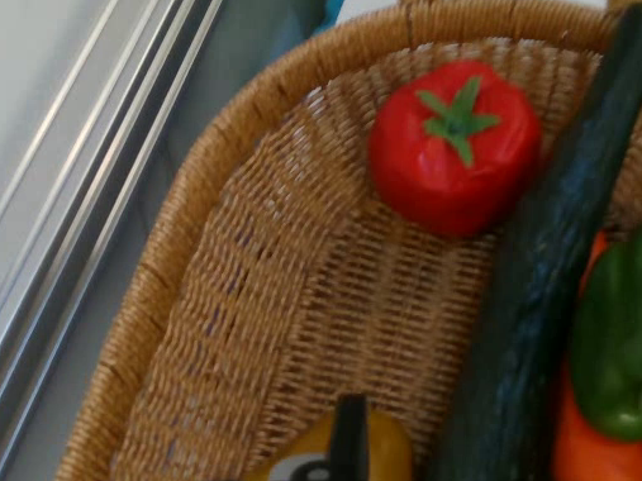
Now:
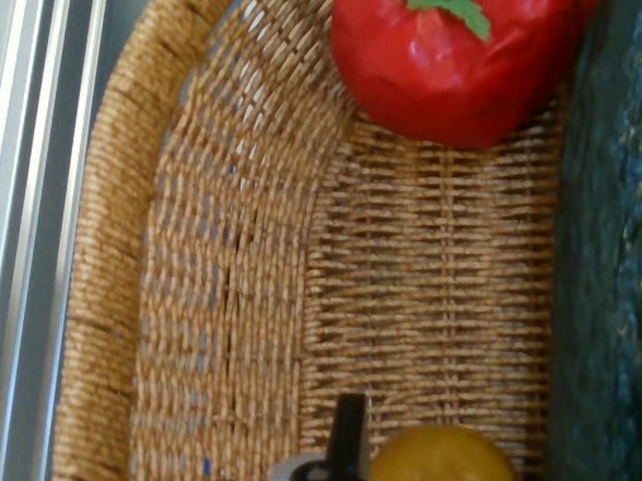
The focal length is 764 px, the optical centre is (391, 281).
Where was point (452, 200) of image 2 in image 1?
[421, 268]
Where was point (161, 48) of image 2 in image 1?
[253, 109]
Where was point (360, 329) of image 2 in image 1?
[330, 339]
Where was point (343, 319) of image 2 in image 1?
[320, 329]
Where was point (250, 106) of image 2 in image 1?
[297, 164]
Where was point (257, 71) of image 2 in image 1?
[309, 143]
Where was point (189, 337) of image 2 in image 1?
[208, 307]
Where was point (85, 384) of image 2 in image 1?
[137, 309]
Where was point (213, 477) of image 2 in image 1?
[196, 411]
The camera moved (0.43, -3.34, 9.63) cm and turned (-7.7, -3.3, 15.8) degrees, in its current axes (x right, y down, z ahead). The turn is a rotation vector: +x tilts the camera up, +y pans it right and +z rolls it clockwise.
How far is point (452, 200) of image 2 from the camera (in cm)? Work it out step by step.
Same point in image 1: (421, 268)
Lens distortion: small
Without the rotation = (421, 268) rotated by (7.7, 3.3, -15.8) degrees = (446, 152)
Parallax in y = 152 - 200 = -48 px
Pixels from centre = 152 - 281 = -129 px
Depth = (focal length · move down - pixels from centre · move ahead) / parallax = (764 · (-3.34) - (-129) · 9.63) / (-48) = (-2551.76 - (-1242.27)) / (-48) = -1309.49 / (-48) = 27.3 cm
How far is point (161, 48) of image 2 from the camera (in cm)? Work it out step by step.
Same point in image 1: (253, 109)
Lens distortion: small
Without the rotation = (253, 109) rotated by (7.7, 3.3, -15.8) degrees = (236, 41)
Parallax in x = 236 - 161 = 75 px
Pixels from centre = 236 - 391 = -155 px
Depth = (focal length · move right - pixels from centre · move ahead) / parallax = (764 · 0.43 - (-155) · 9.63) / 75 = (328.52 - (-1492.65)) / 75 = 1821.17 / 75 = 24.3 cm
